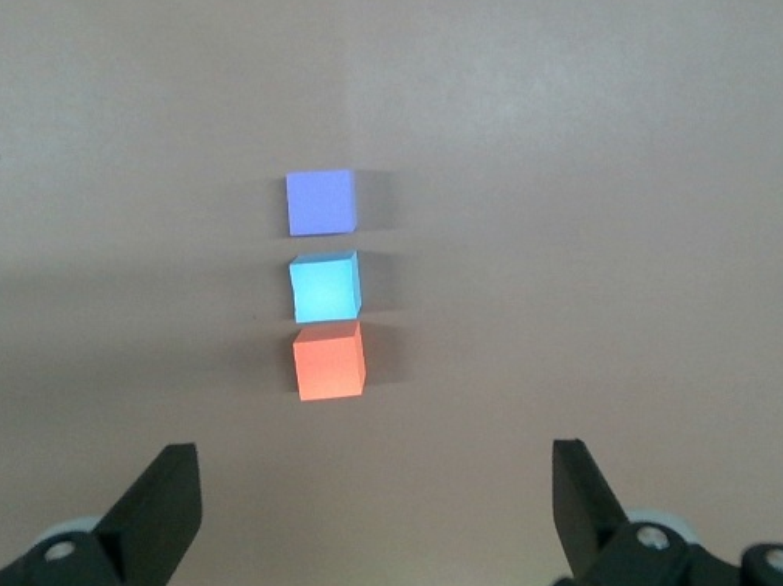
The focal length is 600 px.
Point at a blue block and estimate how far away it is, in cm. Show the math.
Position in the image: (324, 278)
Edges: (322, 254), (329, 319)
Apparent size = √((329 - 322)² + (319 - 254)²) = 65 px
Real size ≈ 6.5 cm
Distance = focal length · real size / apparent size = 600 · 6.5 / 65 = 60.0 cm
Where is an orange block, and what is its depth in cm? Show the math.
Position in the image: (327, 348)
Edges: (296, 364), (363, 357)
Apparent size = √((363 - 296)² + (364 - 357)²) = 67 px
Real size ≈ 6.6 cm
Distance = focal length · real size / apparent size = 600 · 6.6 / 67 = 59.1 cm
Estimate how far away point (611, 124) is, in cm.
62.7
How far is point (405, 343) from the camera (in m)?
0.66
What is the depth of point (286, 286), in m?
0.65
